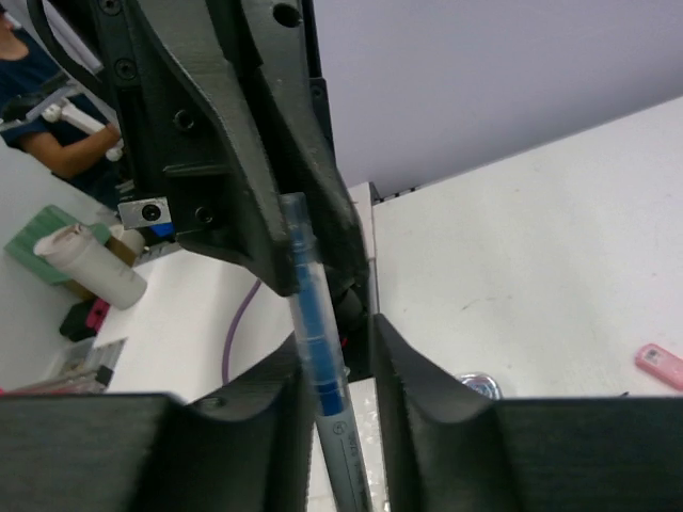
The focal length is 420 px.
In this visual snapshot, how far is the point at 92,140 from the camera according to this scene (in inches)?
52.21

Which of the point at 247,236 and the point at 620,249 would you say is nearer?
the point at 247,236

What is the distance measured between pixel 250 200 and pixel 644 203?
0.59m

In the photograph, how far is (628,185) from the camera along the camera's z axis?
0.55 metres

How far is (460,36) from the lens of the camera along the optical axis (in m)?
0.59

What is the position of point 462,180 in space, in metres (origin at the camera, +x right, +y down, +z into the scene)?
(0.184, -0.133, 0.684)

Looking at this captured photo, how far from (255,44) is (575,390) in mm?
439

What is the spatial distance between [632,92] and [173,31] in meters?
0.76

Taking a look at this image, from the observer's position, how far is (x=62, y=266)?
73.9cm

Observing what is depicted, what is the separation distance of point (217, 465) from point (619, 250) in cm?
56.1

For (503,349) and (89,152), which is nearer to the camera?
(503,349)

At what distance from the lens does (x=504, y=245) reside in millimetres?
568

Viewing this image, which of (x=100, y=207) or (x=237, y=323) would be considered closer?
(x=237, y=323)

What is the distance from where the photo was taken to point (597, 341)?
43.8cm

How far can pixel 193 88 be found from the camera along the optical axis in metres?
0.10

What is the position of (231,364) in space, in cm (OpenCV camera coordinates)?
(-18.1, 15.5, 63.7)

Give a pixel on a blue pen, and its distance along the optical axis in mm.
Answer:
(312, 309), 89 mm

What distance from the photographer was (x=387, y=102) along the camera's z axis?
0.66 meters
